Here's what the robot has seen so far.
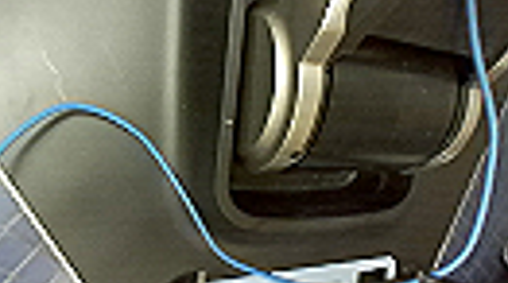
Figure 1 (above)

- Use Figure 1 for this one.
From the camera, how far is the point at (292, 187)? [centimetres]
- About 36.5 cm
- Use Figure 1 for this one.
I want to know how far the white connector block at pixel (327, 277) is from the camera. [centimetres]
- About 33.4 cm
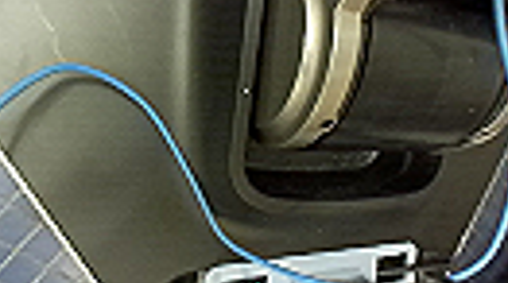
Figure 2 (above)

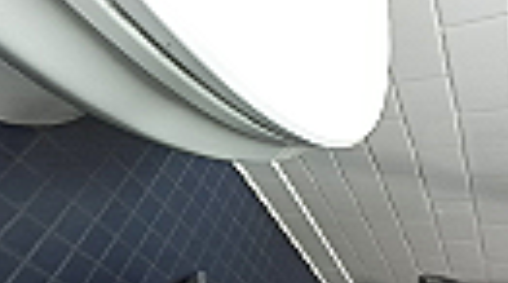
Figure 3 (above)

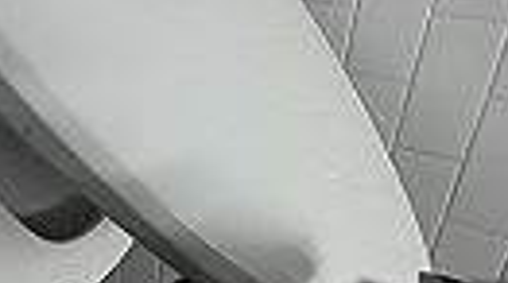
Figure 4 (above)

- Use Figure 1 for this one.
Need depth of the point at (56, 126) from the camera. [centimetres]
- About 23.4 cm
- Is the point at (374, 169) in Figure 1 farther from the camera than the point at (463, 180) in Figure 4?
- No
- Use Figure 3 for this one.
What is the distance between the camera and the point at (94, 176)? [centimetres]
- About 58.9 cm
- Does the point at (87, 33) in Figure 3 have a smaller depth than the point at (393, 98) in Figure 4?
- Yes
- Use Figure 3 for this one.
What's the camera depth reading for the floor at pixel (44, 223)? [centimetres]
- About 51.6 cm
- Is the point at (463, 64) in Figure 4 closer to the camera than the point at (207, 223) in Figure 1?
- No
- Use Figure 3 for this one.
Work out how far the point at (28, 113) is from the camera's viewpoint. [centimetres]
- About 48.6 cm
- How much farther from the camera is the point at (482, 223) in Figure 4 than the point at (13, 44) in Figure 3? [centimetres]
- 26.4 cm
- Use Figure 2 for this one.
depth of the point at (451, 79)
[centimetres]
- About 21.8 cm
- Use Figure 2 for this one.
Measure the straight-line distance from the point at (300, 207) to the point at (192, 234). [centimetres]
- About 8.3 cm
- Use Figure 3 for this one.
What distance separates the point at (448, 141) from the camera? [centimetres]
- About 57.5 cm
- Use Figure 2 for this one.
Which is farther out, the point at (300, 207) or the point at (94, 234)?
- The point at (300, 207)
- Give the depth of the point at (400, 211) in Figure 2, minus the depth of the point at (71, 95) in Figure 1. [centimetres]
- 10.1 cm
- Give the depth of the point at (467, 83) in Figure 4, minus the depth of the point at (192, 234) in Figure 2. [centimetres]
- 15.2 cm
